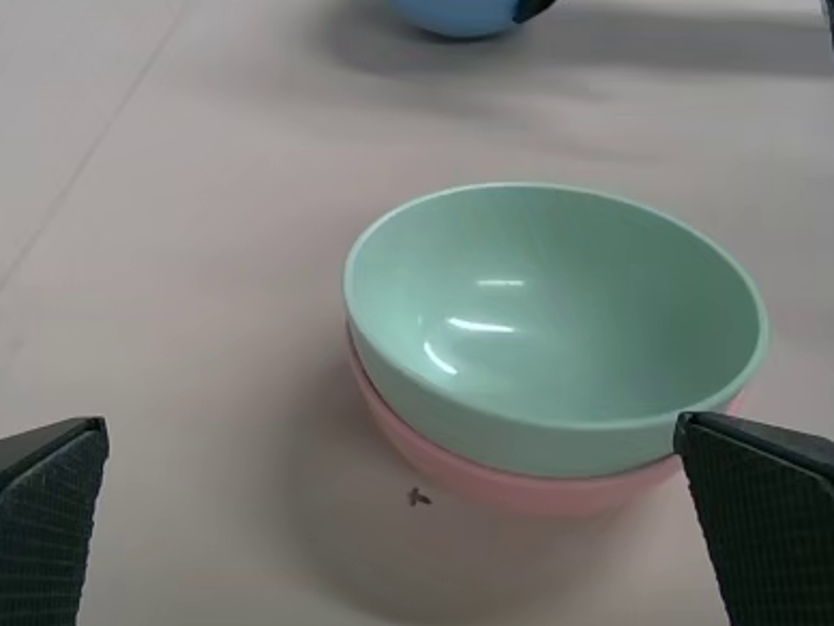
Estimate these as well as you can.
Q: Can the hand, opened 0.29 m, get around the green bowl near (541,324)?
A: yes
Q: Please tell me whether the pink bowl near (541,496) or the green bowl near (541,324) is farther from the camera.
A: the green bowl
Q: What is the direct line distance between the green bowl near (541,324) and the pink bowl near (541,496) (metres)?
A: ~0.103 m
